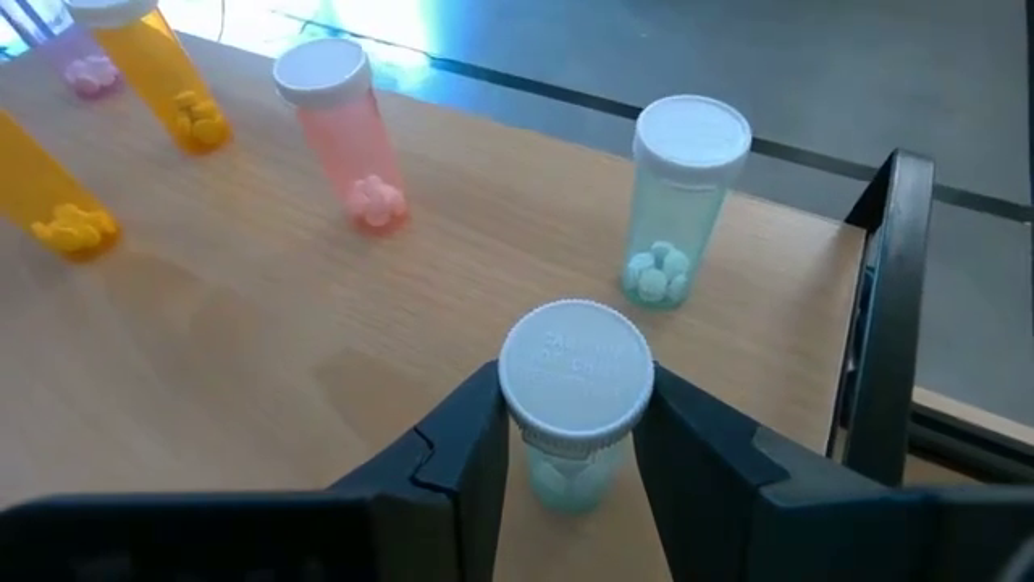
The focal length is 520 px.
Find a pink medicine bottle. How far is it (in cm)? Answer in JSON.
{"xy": [320, 71], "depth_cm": 14.0}
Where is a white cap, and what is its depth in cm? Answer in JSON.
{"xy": [575, 361], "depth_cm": 9.2}
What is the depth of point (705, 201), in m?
0.128
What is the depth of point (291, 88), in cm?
13.8
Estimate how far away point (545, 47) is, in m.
2.000
